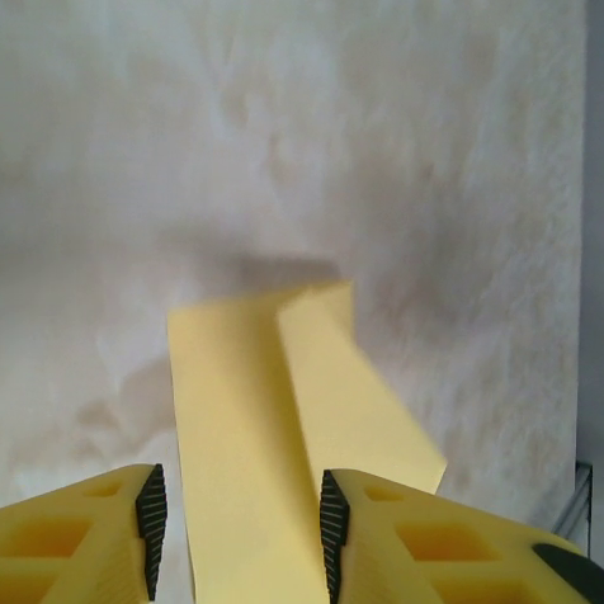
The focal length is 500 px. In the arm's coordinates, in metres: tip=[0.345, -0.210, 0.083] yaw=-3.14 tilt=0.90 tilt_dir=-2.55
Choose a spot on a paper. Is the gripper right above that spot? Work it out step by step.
Paper: pixel (255, 447)
Going straight down, the gripper lands at: (71, 428)
Offset right in the image ≈ 0.075 m
Offset up in the image ≈ -0.019 m
Image right, in the arm's axes = (cos(yaw), sin(yaw)) = (cos(-3.14), sin(-3.14)) = (-1.000, -0.002)
Image up, in the arm's axes = (-sin(yaw), cos(yaw)) = (0.002, -1.000)
Move = offset right × image right + offset up × image up = 0.075 × (-1.000, -0.002) + (-0.019) × (0.002, -1.000) = (-0.075, 0.019) m
Target = tip + move = (0.345, -0.210) + (-0.075, 0.019) = (0.270, -0.191) m
Length of the move = √((-0.075)² + 0.019²) = 0.077 m
Lined up (within 0.02 m)? 0.077 ≥ 0.02, so no
